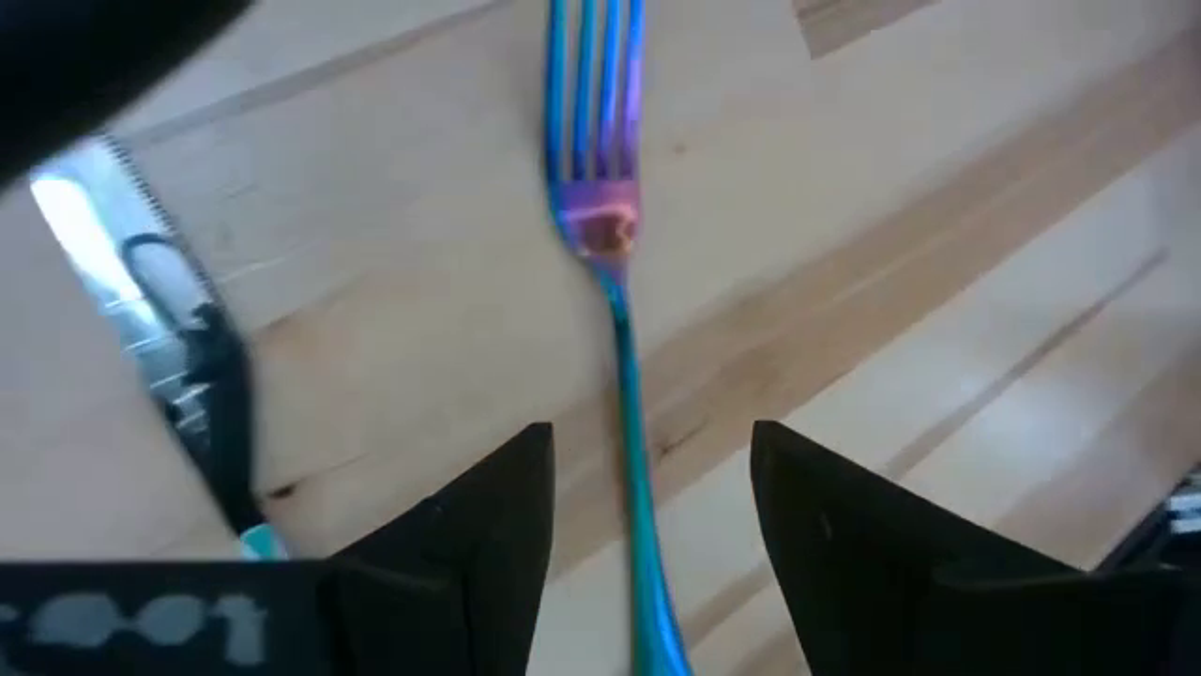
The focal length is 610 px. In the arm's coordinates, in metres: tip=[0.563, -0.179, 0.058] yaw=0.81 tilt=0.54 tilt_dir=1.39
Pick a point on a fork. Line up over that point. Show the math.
Fork: pixel (605, 245)
Where the gripper would land: (553, 407)
Gap right in the picture ≈ 0.014 m
Gap up in the picture ≈ 0.042 m
Picture right, in the arm's axes = (cos(yaw), sin(yaw)) = (cos(0.81), sin(0.81)) = (0.689, 0.724)
Picture up, in the arm's axes = (-sin(yaw), cos(yaw)) = (-0.724, 0.689)
Move = gap right * picture right + gap up * picture up = 0.014 * (0.689, 0.724) + 0.042 * (-0.724, 0.689) = (-0.021, 0.039) m
Goal = tip + move = (0.563, -0.179) + (-0.021, 0.039) = (0.542, -0.140) m
Distance to move = sqrt((-0.021)^2 + 0.039^2) = 0.044 m
Lined up before moving (within 0.02 m)? 0.044 >= 0.02, so no
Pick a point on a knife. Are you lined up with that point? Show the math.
Knife: pixel (162, 322)
Where the gripper would land: (553, 407)
Gap right in the picture ≈ -0.084 m
Gap up in the picture ≈ 0.024 m
Picture right, in the arm's axes = (cos(yaw), sin(yaw)) = (cos(0.81), sin(0.81)) = (0.689, 0.724)
Picture up, in the arm's axes = (-sin(yaw), cos(yaw)) = (-0.724, 0.689)
Move = gap right * picture right + gap up * picture up = -0.084 * (0.689, 0.724) + 0.024 * (-0.724, 0.689) = (-0.075, -0.044) m
Goal = tip + move = (0.563, -0.179) + (-0.075, -0.044) = (0.488, -0.223) m
Distance to move = sqrt((-0.075)^2 + (-0.044)^2) = 0.087 m
Lined up (within 0.02 m)? 0.087 >= 0.02, so no
